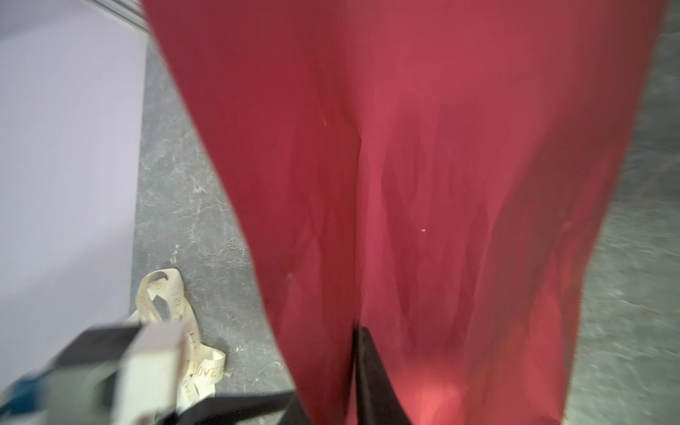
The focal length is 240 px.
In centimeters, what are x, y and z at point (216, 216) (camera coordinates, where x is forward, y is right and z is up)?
(34.1, -18.2, -1.6)

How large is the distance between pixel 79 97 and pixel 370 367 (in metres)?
0.659

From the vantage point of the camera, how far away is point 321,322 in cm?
16.7

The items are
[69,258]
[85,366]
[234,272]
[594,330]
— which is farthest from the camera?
[69,258]

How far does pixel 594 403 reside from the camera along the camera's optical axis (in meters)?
0.147

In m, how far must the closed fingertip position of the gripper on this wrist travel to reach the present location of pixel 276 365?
0.229

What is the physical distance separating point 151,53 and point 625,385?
2.419 feet

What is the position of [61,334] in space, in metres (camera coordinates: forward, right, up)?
(0.428, -0.507, -0.220)

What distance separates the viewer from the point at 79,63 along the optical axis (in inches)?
17.27

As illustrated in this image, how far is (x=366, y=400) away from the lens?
6.1cm

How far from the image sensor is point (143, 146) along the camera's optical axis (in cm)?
46.6

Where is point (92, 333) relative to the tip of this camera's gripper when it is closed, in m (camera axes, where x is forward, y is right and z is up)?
(0.023, -0.122, -0.009)

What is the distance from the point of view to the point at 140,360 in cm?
10.6

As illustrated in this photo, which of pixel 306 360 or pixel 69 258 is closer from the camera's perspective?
pixel 306 360

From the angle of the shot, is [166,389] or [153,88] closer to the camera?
[166,389]

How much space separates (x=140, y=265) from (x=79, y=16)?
1.449 feet

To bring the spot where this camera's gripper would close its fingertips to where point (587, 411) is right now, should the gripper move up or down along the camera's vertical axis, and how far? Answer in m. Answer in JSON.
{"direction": "down", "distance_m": 0.070}

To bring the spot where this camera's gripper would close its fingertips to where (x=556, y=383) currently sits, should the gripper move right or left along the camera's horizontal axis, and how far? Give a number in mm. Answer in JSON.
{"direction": "right", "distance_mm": 139}

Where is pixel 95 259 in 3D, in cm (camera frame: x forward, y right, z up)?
(46.1, -48.1, -10.1)

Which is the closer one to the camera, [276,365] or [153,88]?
[276,365]

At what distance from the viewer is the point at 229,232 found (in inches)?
12.78

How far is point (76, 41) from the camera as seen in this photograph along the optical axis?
17.08 inches

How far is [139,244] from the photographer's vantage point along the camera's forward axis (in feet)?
1.494

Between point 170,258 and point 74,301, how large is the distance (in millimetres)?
228

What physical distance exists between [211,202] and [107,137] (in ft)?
1.075

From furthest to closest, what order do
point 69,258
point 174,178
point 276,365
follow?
point 69,258 > point 174,178 > point 276,365

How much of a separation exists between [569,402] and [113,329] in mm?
269
